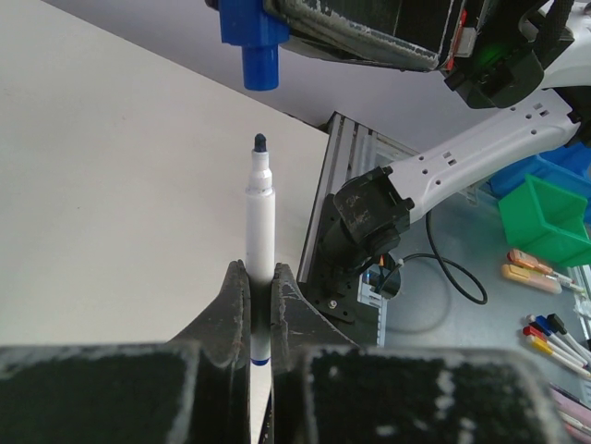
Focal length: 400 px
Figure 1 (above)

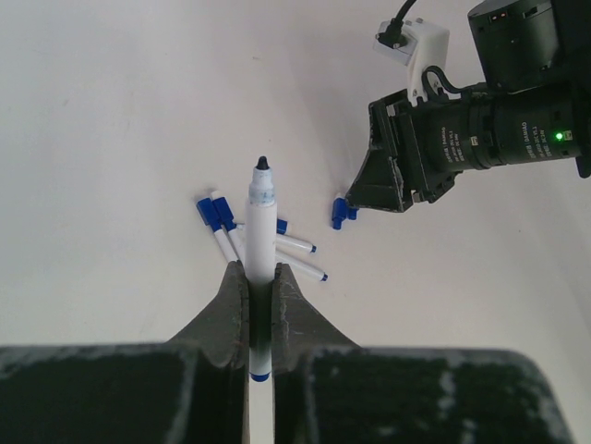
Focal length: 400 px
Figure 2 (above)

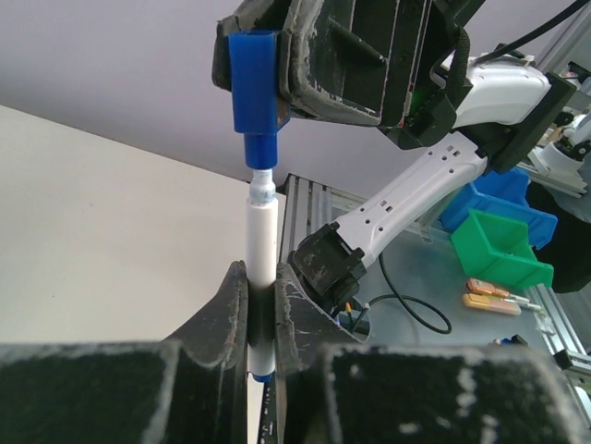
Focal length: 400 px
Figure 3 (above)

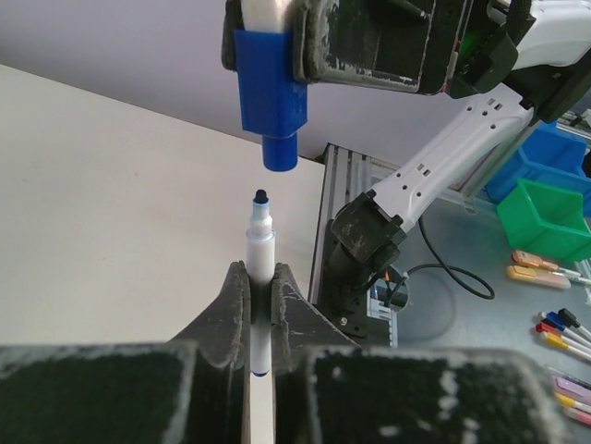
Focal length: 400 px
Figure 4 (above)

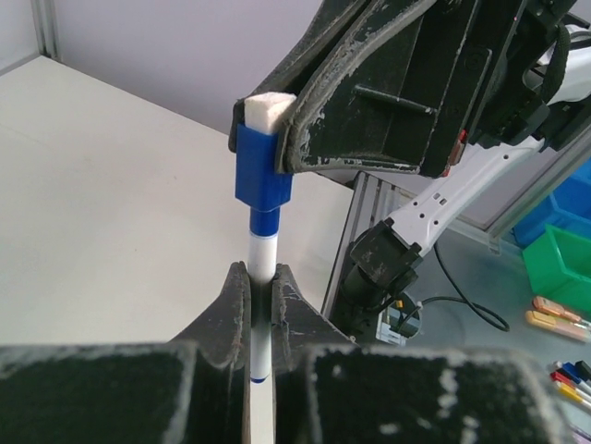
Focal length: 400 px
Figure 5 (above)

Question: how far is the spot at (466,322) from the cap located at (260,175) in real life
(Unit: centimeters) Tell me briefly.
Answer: 65.1 centimeters or so.

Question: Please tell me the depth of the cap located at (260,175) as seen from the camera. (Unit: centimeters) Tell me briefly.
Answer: 10.6 centimeters.

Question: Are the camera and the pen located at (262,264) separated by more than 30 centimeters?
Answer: No.

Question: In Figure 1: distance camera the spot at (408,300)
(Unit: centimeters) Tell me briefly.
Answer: Depth: 57.8 centimeters.

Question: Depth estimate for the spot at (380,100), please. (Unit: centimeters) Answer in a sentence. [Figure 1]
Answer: Its depth is about 72.5 centimeters.

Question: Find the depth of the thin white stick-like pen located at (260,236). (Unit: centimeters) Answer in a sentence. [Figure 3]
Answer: It's 11.1 centimeters away.

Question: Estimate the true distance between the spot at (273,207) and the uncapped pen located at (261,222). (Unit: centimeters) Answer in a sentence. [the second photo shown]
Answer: The distance is about 0.5 centimeters.

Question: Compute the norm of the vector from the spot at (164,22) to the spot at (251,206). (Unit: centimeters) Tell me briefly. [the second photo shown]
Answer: About 42.9 centimeters apart.

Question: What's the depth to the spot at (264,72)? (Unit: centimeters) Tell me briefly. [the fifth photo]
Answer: Roughly 75.9 centimeters.

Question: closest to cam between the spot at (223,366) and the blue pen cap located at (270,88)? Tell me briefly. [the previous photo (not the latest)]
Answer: Closer: the spot at (223,366)

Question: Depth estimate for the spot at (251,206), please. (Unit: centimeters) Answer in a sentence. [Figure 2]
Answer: The camera is 11.0 centimeters from the spot at (251,206).

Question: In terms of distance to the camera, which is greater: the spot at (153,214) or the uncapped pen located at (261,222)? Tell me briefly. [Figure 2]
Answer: Farther: the spot at (153,214)

